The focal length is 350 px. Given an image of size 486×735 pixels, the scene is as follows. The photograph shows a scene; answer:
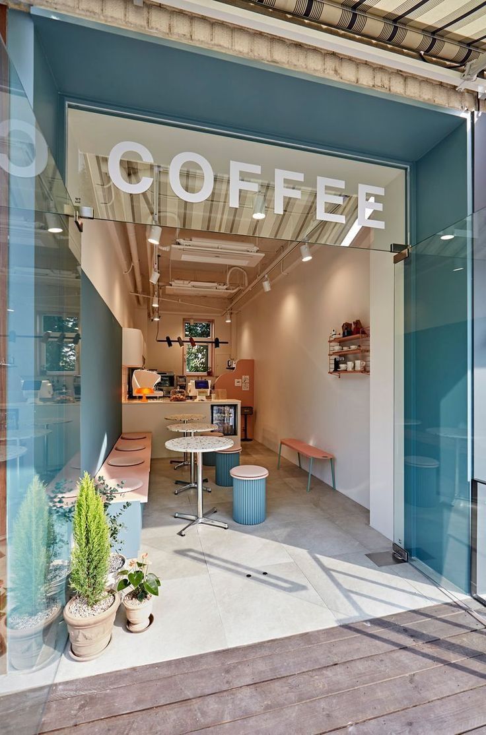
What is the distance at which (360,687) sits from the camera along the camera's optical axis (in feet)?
5.72

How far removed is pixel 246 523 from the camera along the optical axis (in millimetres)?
3727

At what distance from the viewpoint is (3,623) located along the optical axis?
1236 millimetres

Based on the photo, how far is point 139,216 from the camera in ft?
8.18

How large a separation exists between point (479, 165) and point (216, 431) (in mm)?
5369

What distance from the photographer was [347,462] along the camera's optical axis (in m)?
4.68

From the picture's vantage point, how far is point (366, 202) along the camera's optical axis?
2852mm

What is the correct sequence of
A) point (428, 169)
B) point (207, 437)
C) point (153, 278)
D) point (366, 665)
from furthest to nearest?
point (153, 278) > point (207, 437) > point (428, 169) > point (366, 665)

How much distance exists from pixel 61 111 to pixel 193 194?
1030 millimetres

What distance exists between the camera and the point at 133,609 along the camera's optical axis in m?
2.09

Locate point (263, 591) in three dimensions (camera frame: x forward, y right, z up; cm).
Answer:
(254, 15, -161)

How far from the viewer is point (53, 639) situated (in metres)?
1.86

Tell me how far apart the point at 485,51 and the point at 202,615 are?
426cm

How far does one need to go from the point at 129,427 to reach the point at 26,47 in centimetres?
545

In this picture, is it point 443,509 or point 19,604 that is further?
point 443,509

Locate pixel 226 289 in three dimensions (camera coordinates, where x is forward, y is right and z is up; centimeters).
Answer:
(755, -36, 165)

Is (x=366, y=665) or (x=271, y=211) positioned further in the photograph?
(x=271, y=211)

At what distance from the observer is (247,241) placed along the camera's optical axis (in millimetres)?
5383

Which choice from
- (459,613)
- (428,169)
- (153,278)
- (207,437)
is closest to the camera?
(459,613)

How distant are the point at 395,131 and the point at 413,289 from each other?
125 cm

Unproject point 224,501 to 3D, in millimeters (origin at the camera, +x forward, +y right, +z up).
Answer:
(4477, -229, -1690)

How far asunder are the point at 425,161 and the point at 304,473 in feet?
14.6

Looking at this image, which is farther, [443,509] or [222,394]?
[222,394]
